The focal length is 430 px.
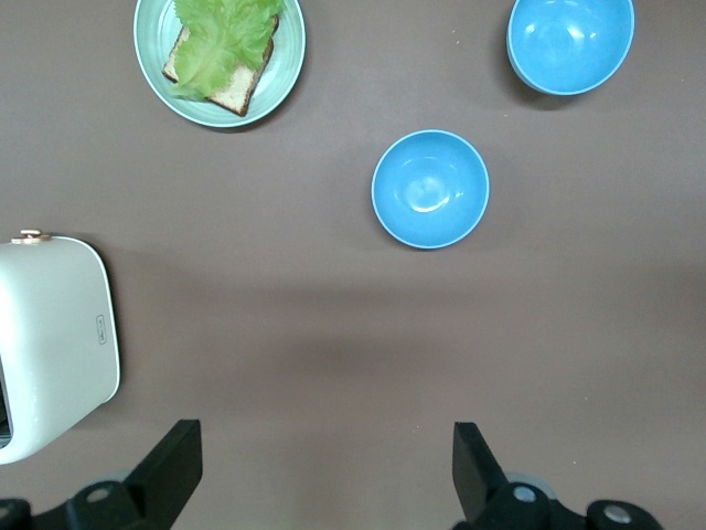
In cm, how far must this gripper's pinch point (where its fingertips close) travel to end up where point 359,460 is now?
48.9

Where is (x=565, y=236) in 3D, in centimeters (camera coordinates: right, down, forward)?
(26.7, -4.2, 54.4)

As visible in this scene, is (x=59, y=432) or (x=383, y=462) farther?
(x=383, y=462)

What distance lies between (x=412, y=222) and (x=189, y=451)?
42.6cm

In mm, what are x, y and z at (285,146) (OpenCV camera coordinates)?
(-88, -153, 530)

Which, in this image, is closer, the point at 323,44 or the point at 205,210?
the point at 323,44

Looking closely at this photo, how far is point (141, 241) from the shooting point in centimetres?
55.4

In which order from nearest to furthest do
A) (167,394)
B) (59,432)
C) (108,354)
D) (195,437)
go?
(195,437)
(59,432)
(108,354)
(167,394)

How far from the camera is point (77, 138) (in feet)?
1.744

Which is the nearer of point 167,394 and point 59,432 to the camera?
point 59,432

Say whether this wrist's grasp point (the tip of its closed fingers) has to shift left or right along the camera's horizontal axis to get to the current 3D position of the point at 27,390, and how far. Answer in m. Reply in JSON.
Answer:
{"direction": "left", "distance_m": 0.317}

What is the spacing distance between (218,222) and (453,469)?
470 millimetres

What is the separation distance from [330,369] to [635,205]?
0.446 m

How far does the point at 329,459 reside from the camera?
60.7cm

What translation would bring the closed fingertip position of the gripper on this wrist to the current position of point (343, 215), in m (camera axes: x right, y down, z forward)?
(-0.006, -0.131, 0.380)

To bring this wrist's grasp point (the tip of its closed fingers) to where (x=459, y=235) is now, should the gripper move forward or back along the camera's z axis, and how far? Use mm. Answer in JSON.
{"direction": "forward", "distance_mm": 332}

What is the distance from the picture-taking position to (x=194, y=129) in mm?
528

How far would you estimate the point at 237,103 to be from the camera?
1.654ft

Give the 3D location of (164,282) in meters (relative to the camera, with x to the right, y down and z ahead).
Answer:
(-0.253, 0.016, 0.563)

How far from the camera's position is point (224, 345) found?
57.8 cm

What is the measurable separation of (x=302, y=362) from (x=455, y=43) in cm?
44.5

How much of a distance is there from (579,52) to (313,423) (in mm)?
578

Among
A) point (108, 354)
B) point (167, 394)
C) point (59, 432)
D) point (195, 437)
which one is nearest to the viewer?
point (195, 437)

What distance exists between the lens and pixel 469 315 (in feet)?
1.852

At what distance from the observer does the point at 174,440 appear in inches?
5.19

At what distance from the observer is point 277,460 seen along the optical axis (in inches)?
23.96

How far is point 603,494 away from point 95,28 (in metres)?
0.912
